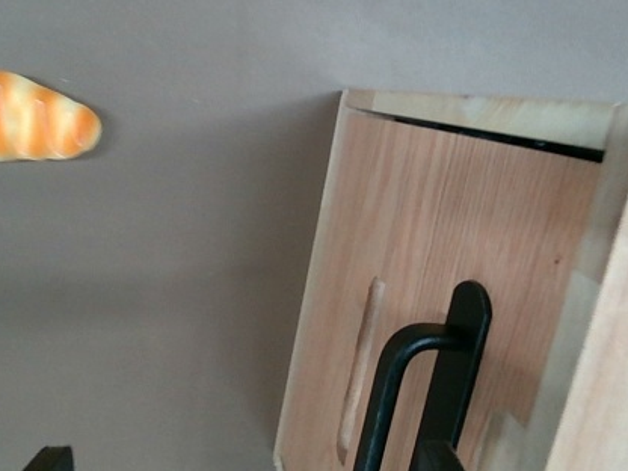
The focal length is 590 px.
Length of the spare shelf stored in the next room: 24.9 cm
Which one's further back, point <147, 397> or point <604, 310>?
Answer: Point <147, 397>
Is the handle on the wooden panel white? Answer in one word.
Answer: No
Of point <11, 121> and the spot at <434, 337>, which lies nearer to the camera?
Answer: The spot at <434, 337>
What's the distance between the spot at <434, 337> and point <11, 121>? Answer in inches.
Answer: 12.5 inches
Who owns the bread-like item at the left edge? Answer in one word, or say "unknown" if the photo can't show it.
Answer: Unknown
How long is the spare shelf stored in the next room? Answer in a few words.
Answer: 24.9 cm
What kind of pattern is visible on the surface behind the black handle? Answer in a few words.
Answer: Streaky wood grain
